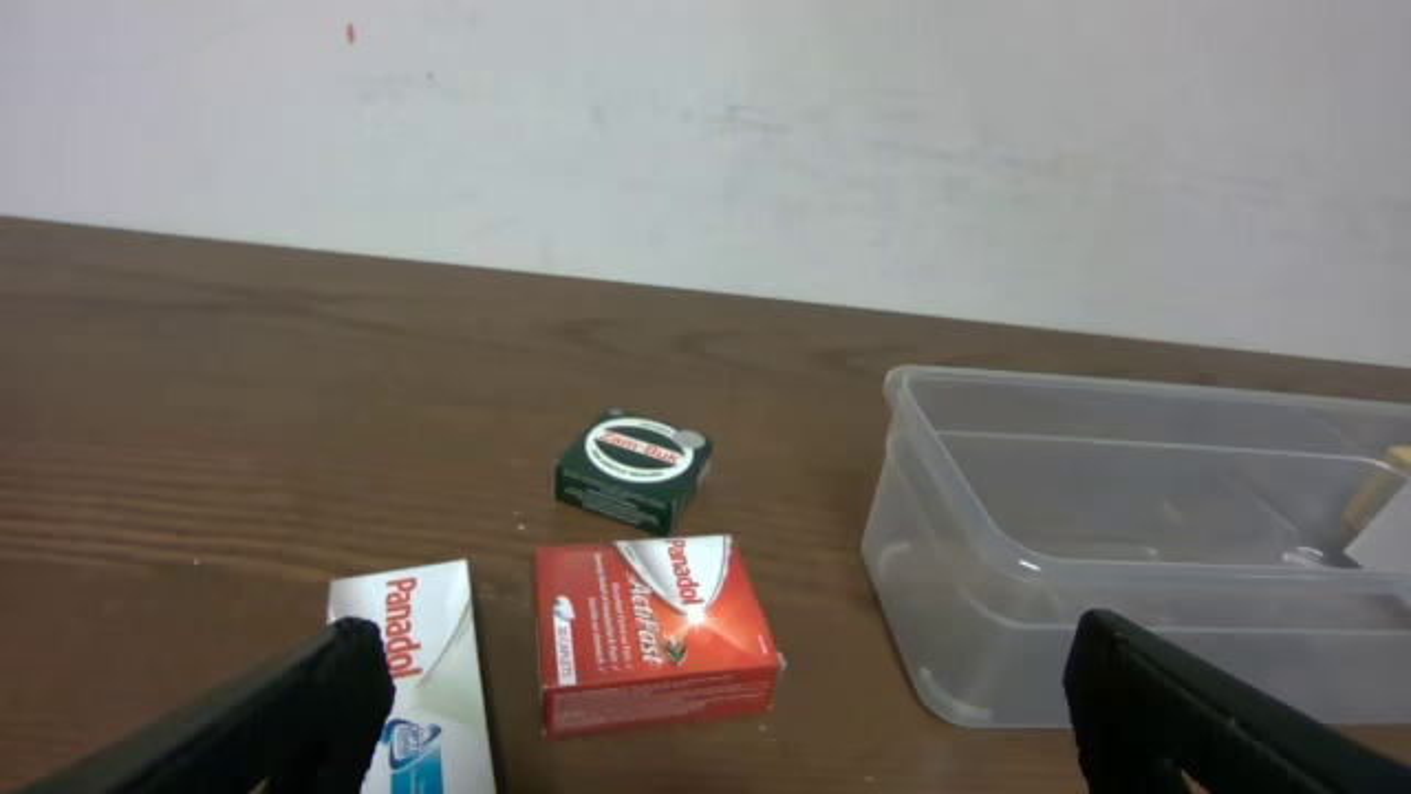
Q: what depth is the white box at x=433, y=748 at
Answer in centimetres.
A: around 22.1 cm
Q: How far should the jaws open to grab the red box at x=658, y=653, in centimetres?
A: around 8.5 cm
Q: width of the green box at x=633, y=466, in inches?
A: around 2.7 in
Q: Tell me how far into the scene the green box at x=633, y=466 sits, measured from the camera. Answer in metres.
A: around 0.360 m
